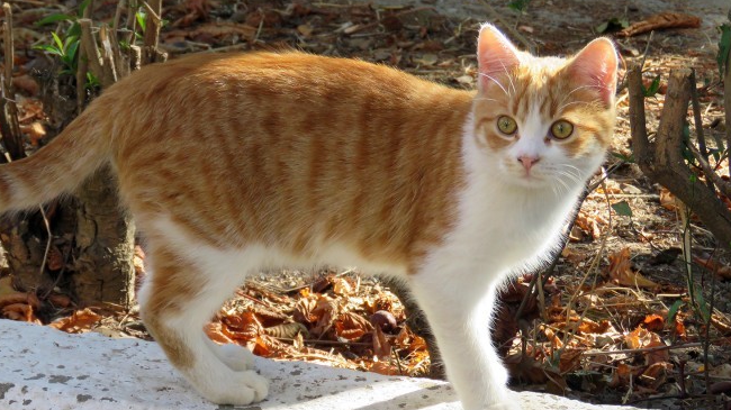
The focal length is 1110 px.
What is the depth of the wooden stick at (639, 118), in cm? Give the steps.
Opposite edges: (634, 66), (645, 171)
True size ≈ 28.3 cm
Size in the image = √((645 - 634)² + (171 - 66)²) = 106 px
Distance from the camera = focal length · true size / size in the image = 1110 · 28.3 / 106 = 296.3 cm
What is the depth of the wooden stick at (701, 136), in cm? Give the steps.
Opposite edges: (690, 74), (711, 187)
True size ≈ 33.5 cm
Size in the image = √((711 - 690)² + (187 - 74)²) = 115 px
Distance from the camera = focal length · true size / size in the image = 1110 · 33.5 / 115 = 323.3 cm
